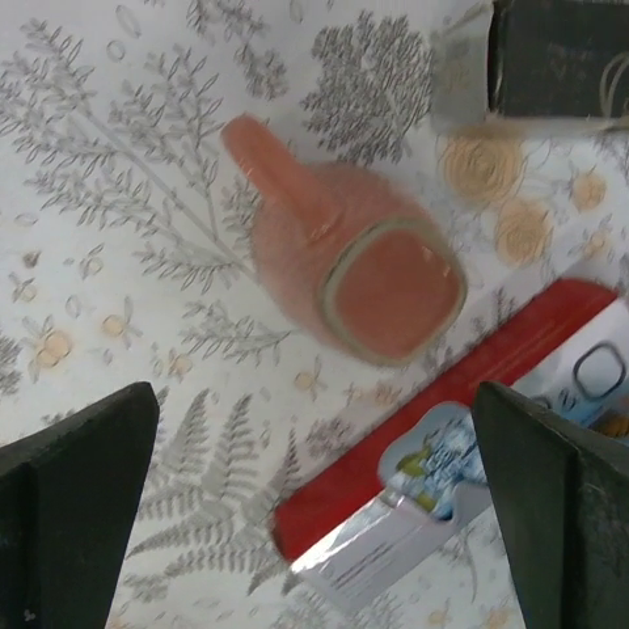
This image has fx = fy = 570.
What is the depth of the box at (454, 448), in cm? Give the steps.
True span ≈ 18.4 cm
Edges: (300, 574), (628, 309)
Apparent span = sqrt((628 - 300)^2 + (574 - 309)^2) = 422 px
Depth = focal length * true span / apparent span = 570 * 18.4 / 422 = 24.9 cm
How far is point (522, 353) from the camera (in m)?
0.256
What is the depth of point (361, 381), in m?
0.274
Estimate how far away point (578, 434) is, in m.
0.101
